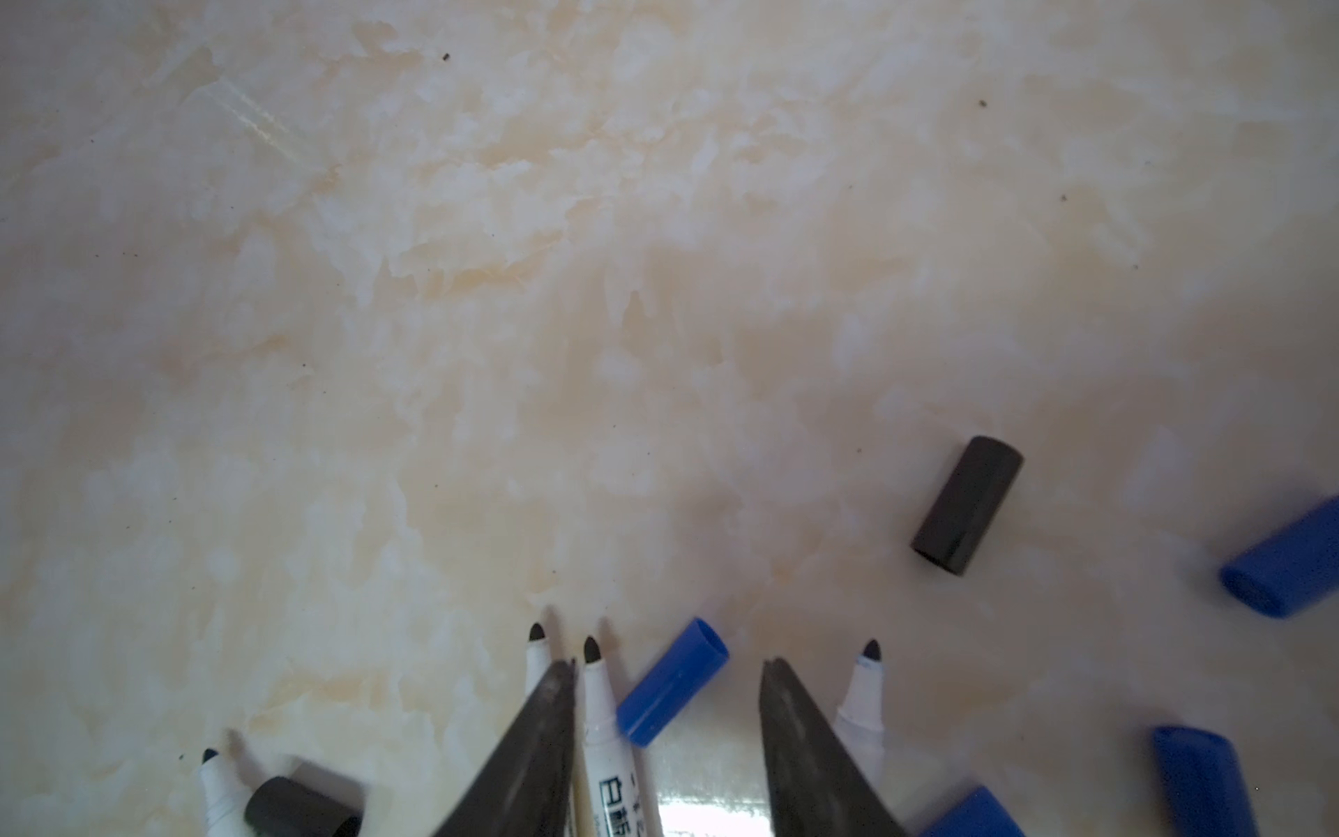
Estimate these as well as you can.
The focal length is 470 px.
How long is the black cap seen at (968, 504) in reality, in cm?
3.5 cm
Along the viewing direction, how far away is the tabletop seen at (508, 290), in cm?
18.0 cm
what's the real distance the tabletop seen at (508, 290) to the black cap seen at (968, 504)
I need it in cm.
16.5 cm
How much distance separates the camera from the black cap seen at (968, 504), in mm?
123 mm
